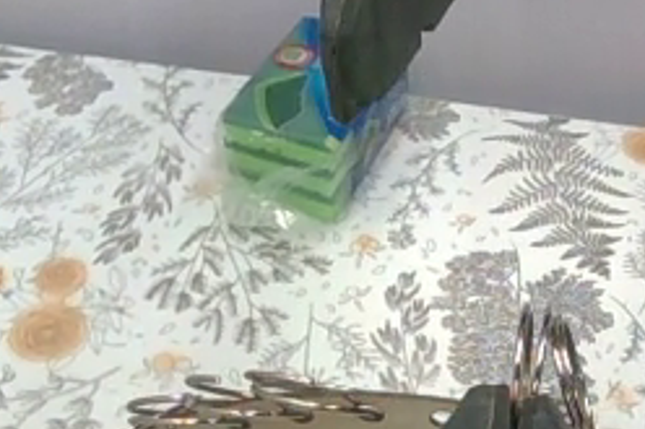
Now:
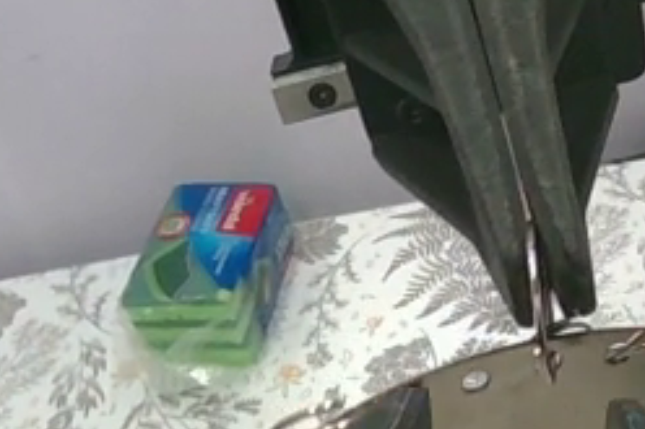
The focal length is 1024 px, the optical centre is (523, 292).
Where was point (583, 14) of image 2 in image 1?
moved
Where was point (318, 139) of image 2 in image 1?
[458, 17]
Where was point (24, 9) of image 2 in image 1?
out of view
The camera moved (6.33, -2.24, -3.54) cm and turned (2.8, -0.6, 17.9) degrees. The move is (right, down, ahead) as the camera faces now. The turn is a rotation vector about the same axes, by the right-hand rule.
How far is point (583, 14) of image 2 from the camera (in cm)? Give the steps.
In image 1: it moved, so can't triangulate
Depth ≈ 19.3 cm
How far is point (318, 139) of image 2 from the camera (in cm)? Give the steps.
In image 1: (458, 17)
Lens distortion: small
Without the rotation = (458, 17) rotated by (-2.8, 0.6, -17.9) degrees = (397, 101)
Disparity in x = 397 - 318 = 79 px
Pixels from centre = 397 - 523 = -126 px
Depth = (focal length × move right - pixels from centre × move ahead) / disparity = (1024 × 6.33 - (-126) × (-3.54)) / 79 = (6481.92 - 446.04) / 79 = 6035.88 / 79 = 76.4 cm
